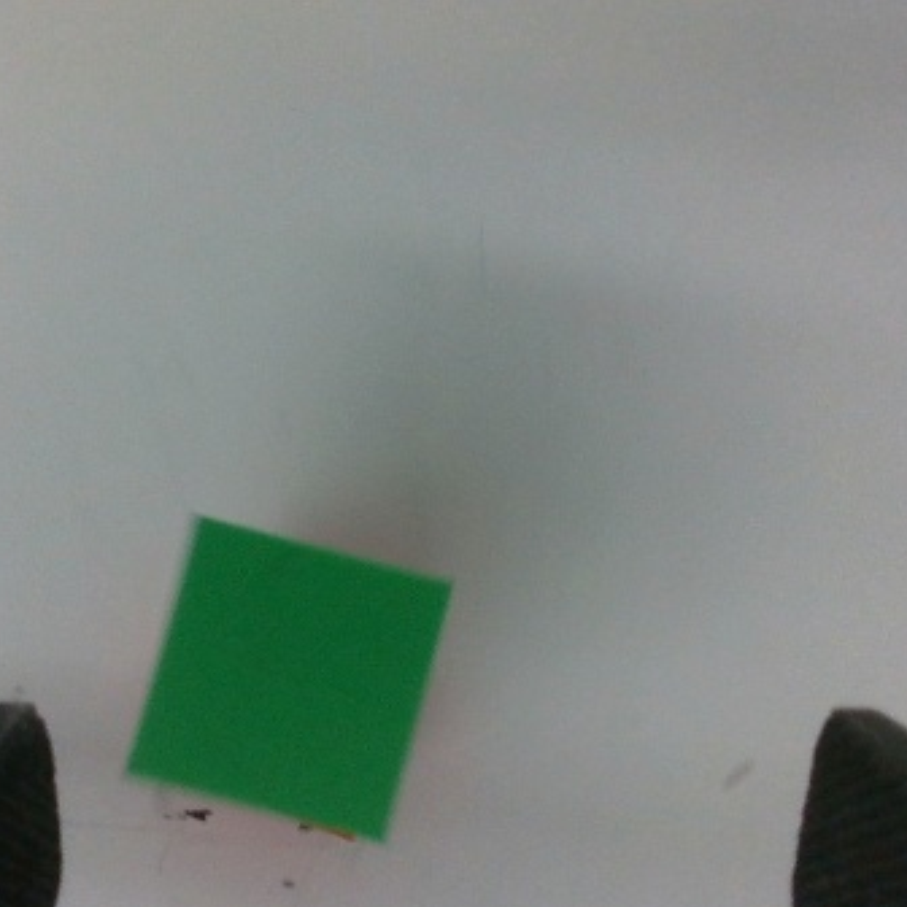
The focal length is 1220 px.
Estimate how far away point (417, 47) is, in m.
0.334
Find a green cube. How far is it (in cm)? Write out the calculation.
Location: (295, 676)
Opposite edges: (254, 809), (325, 548)
Apparent size = √((325 - 254)² + (809 - 548)²) = 270 px
Real size ≈ 4.4 cm
Depth = focal length × real size / apparent size = 1220 × 4.4 / 270 = 19.9 cm
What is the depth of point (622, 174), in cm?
33.4
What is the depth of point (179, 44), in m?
0.330
